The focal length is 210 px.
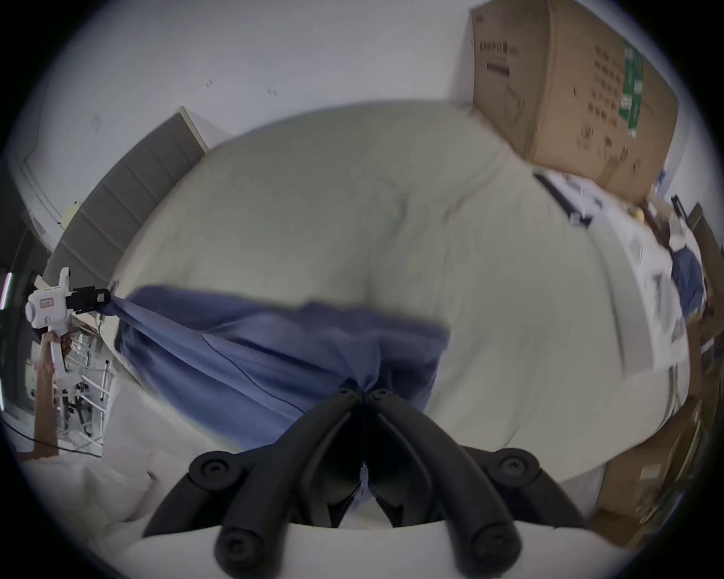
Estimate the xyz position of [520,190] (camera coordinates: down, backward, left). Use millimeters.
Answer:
(-187, -301, -296)

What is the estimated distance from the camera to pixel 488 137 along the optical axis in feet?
1.37

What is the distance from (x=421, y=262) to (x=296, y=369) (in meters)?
0.19

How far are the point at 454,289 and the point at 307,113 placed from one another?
1027mm

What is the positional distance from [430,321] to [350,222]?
0.613 feet

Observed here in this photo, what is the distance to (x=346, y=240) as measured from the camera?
0.977ft

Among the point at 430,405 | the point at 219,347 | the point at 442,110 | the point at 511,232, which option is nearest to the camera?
the point at 430,405

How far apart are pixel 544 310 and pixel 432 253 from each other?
0.16m

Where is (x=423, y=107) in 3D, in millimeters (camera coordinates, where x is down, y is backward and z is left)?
(-666, -579, -225)

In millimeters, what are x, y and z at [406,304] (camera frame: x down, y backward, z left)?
(16, -236, -50)

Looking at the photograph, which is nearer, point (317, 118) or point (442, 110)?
point (442, 110)

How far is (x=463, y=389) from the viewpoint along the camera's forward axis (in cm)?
18.2

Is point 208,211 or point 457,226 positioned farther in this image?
point 208,211

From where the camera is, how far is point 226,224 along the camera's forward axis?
38.7 centimetres

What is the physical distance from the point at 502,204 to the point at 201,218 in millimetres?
662

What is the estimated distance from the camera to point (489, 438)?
152 mm

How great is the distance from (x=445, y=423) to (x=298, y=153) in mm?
638

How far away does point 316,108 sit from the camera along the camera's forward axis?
2.543ft

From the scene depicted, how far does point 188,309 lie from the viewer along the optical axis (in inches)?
11.23

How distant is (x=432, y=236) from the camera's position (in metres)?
0.28

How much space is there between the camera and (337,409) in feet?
0.25

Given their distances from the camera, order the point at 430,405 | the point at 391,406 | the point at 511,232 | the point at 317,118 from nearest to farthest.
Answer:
the point at 391,406 < the point at 430,405 < the point at 511,232 < the point at 317,118

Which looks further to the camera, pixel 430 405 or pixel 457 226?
pixel 457 226
